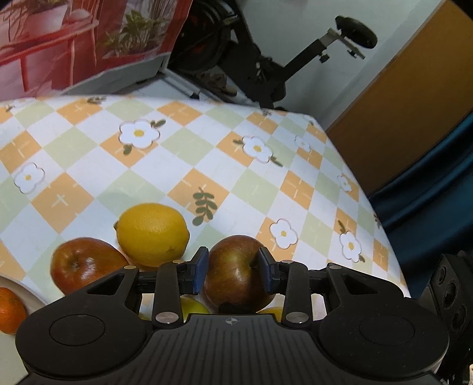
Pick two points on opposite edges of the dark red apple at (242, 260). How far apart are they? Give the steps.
True size ≈ 5.4 cm
Edge pixels: (236, 306), (246, 235)
Apparent size = sqrt((246 - 236)^2 + (306 - 235)^2) = 72 px
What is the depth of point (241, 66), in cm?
100.0
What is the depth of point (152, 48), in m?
0.827
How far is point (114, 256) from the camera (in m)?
0.142
